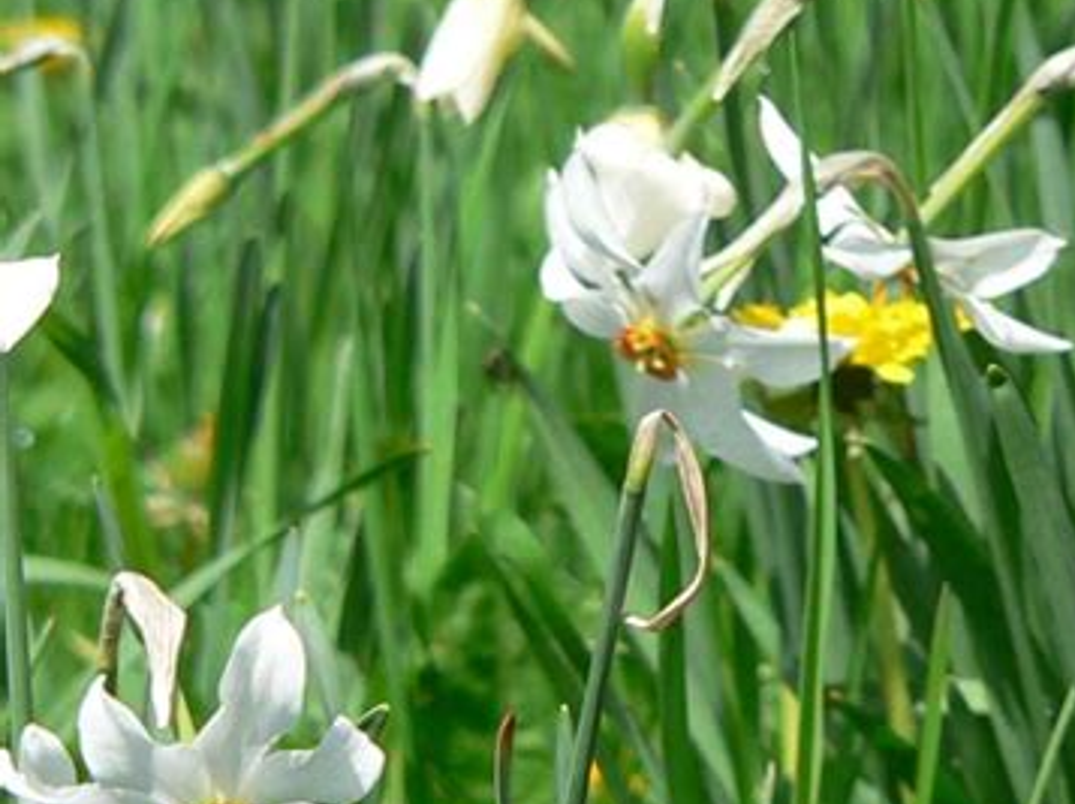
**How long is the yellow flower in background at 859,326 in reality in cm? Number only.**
4.2

